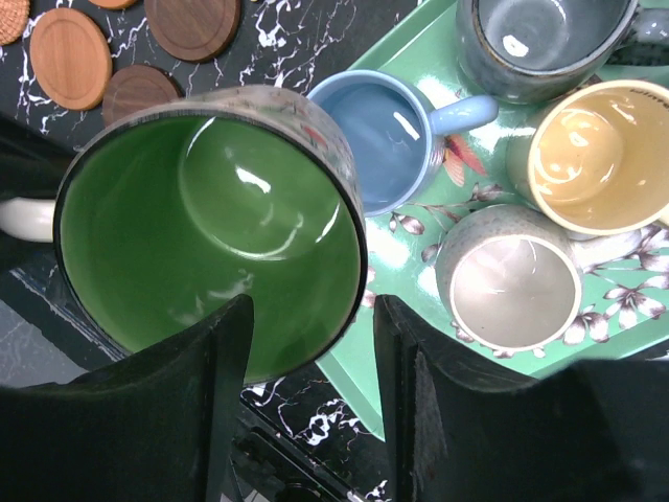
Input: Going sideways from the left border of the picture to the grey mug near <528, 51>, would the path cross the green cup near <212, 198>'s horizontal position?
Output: yes
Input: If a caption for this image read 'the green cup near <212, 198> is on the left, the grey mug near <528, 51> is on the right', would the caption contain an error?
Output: no
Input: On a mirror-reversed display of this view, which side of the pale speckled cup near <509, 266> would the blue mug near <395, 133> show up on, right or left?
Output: right
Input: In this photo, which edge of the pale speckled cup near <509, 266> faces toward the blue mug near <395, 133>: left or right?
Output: left
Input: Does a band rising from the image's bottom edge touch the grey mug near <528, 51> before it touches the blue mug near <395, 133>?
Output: no
